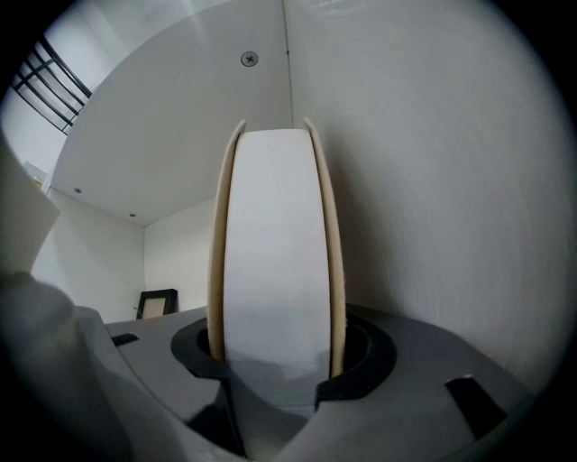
### camera to the spot at pixel (274,112) distance pls
12.6 cm

### I want to know how far the spot at pixel (396,290) is from the camera.
4.9 cm

### Could you figure out which of the spot at pixel (204,229) and the spot at pixel (270,170) is farther away?
The spot at pixel (204,229)

